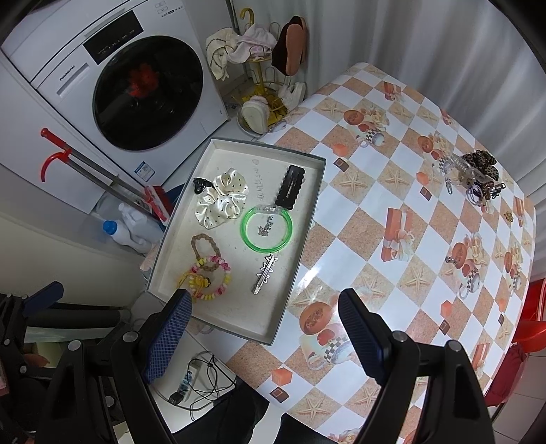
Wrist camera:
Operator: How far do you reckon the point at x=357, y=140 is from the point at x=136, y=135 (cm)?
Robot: 81.2 cm
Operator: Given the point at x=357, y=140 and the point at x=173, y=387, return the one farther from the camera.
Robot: the point at x=173, y=387
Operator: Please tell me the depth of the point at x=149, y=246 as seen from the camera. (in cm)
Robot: 93.8 cm
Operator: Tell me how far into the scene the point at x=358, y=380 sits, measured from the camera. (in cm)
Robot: 25.1 cm
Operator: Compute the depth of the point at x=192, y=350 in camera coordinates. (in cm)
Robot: 78.8 cm
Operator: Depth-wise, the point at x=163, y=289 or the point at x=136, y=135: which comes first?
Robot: the point at x=163, y=289
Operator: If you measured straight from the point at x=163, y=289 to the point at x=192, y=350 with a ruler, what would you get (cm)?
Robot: 67.0 cm
